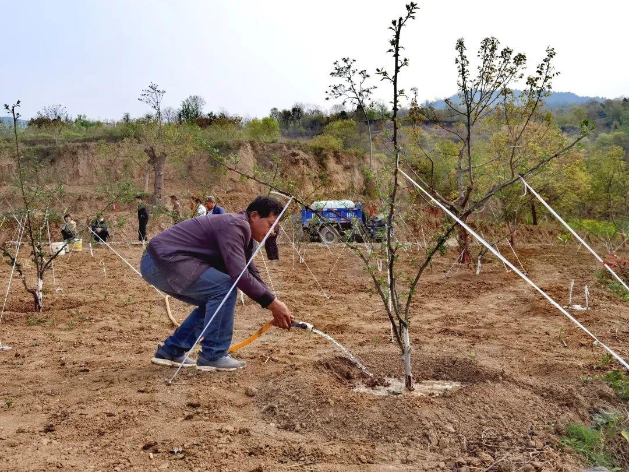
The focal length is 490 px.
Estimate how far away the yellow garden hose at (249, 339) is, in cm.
355.1
